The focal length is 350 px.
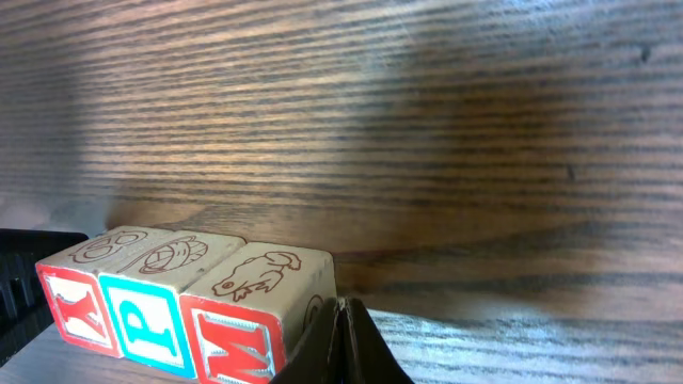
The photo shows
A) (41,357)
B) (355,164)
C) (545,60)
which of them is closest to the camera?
(545,60)

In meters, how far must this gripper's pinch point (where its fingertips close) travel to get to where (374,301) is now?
0.012

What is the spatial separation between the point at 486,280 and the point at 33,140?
0.569 feet

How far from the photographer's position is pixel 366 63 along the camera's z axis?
8.1 centimetres

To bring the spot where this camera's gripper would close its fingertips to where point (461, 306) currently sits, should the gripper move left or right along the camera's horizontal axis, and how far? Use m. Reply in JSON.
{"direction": "right", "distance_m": 0.033}

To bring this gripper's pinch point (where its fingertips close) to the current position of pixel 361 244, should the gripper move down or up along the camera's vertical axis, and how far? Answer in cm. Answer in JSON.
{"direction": "up", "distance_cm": 2.0}

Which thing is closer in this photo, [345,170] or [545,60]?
[545,60]

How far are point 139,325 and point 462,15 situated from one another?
11.2cm

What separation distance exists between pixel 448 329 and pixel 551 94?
0.064 metres

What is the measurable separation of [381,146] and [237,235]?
0.057m

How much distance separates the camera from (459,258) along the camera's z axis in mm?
87

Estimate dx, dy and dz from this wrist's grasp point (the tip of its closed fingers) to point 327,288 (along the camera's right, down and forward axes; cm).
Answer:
(-0.3, -0.7, 0.3)

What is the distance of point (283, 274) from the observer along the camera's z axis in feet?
0.299

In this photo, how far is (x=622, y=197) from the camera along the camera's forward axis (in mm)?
70

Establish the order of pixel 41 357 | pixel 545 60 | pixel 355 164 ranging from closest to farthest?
1. pixel 545 60
2. pixel 355 164
3. pixel 41 357

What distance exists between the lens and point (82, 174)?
133 millimetres

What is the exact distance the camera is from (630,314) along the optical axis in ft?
0.250

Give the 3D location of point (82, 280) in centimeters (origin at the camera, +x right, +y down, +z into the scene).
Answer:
(-7.4, 2.6, 9.9)

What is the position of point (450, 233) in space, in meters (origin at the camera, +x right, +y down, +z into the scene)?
(0.028, 0.011, 0.086)

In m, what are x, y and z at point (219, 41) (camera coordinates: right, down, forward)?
(-0.032, -0.041, 0.094)

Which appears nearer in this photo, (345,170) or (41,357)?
(345,170)

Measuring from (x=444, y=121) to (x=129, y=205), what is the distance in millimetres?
115

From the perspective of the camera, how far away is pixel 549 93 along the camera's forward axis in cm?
6.9

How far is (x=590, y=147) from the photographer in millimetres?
70

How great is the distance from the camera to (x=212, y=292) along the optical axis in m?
0.085

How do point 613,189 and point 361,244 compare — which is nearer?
point 613,189

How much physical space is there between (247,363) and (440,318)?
5.2 centimetres
